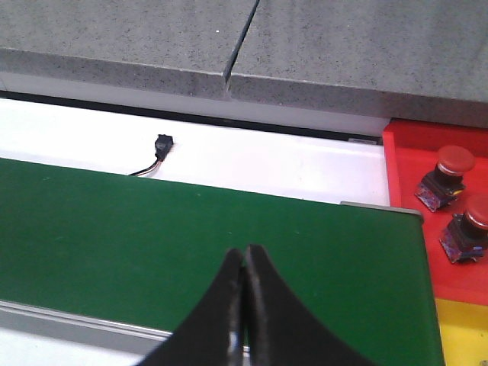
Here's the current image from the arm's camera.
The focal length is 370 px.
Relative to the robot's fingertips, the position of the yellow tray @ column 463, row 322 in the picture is lower.
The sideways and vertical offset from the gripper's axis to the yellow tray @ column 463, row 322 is 20.3 centimetres right and 18.3 centimetres down.
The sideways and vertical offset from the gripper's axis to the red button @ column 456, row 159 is 22.4 centimetres right and 5.7 centimetres down.
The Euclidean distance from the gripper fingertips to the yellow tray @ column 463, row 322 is 33.1 centimetres.
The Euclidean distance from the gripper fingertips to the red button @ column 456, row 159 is 37.0 centimetres.
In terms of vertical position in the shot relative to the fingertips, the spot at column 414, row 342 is further down.
